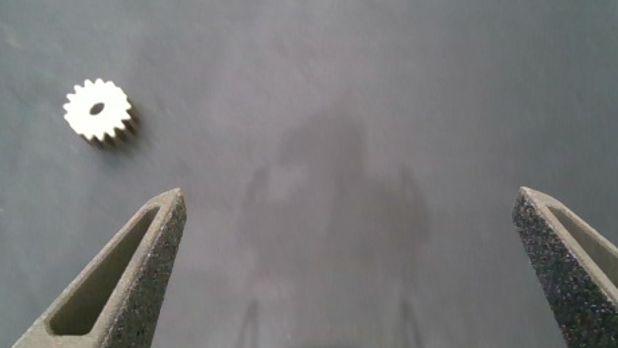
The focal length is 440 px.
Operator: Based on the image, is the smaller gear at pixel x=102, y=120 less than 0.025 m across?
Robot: no
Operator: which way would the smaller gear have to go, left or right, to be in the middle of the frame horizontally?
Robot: right
